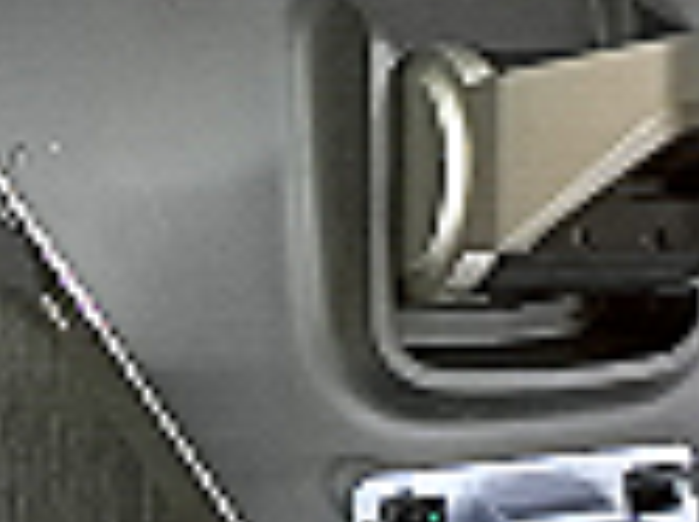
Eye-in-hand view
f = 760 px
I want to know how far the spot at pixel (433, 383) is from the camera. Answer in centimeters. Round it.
approx. 41 cm

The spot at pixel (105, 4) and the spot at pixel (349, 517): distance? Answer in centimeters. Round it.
approx. 29 cm

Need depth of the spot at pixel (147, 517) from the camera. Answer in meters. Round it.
approx. 0.69 m

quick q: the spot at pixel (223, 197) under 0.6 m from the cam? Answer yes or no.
yes

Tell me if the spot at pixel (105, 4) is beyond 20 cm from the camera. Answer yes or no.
yes

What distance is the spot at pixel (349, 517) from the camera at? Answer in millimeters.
approx. 404 mm

